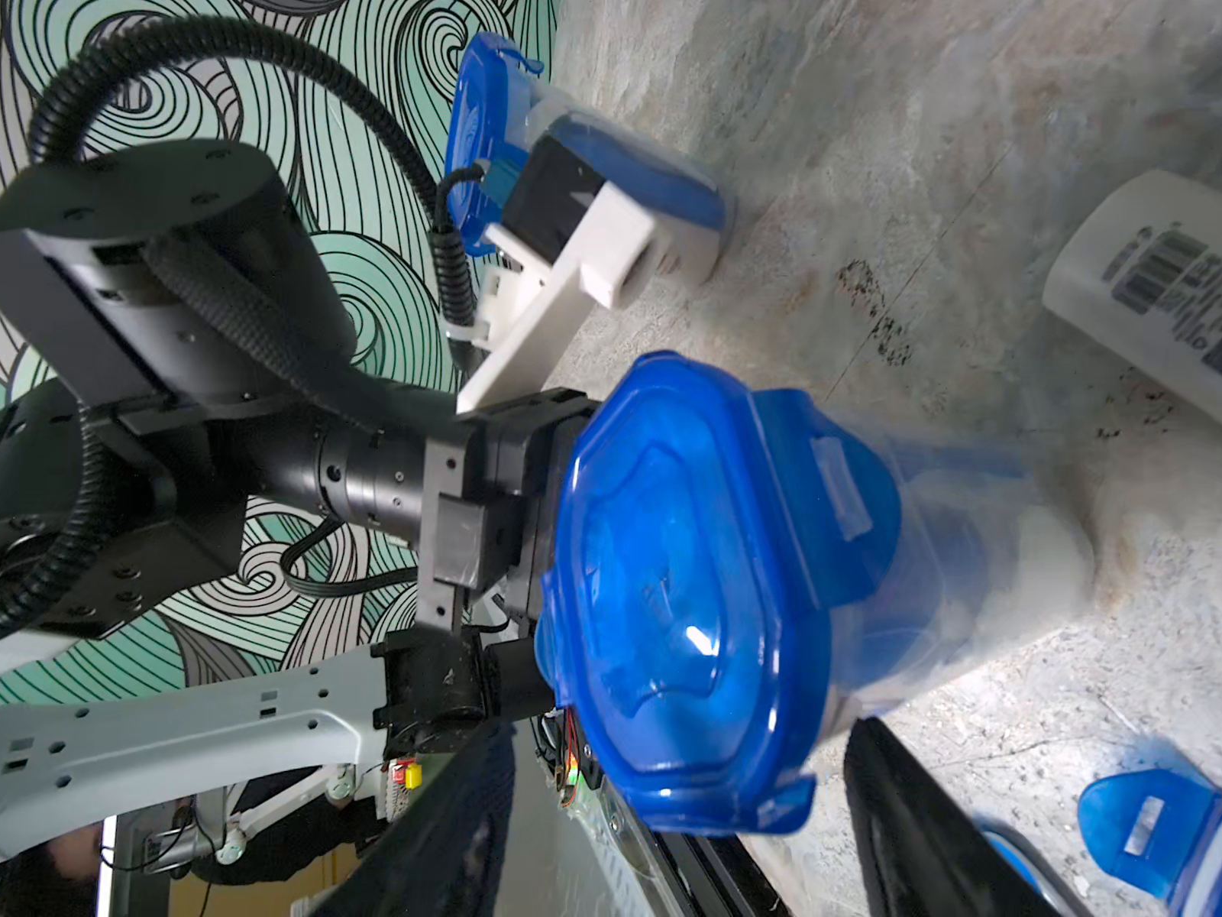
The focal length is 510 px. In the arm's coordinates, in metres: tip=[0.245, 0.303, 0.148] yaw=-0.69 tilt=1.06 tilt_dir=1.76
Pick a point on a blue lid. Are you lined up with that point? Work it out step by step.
Blue lid: pixel (483, 103)
Spot straight below the gripper: (684, 743)
Error right in the image ≈ -0.140 m
Error up in the image ≈ 0.214 m
Image right, in the arm's axes = (cos(yaw), sin(yaw)) = (cos(-0.69), sin(-0.69)) = (0.771, -0.637)
Image up, in the arm's axes = (-sin(yaw), cos(yaw)) = (0.637, 0.771)
Move = error right · image right + error up · image up = -0.140 · (0.771, -0.637) + 0.214 · (0.637, 0.771) = (0.028, 0.254) m
New position = tip + move = (0.245, 0.303) + (0.028, 0.254) = (0.273, 0.557) m
Length of the move = √(0.028² + 0.254²) = 0.256 m
Lined up (within 0.02 m)? 0.256 ≥ 0.02, so no
